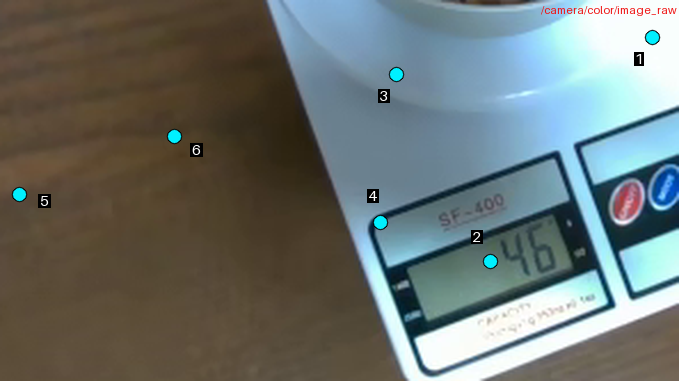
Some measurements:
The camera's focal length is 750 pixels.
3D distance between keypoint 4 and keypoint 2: 1.5 in
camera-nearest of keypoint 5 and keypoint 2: keypoint 2
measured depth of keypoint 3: 9.2 in
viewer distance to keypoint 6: 11.1 in
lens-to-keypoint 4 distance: 9.7 in
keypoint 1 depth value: 9.7 in
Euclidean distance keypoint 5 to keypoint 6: 2.2 in
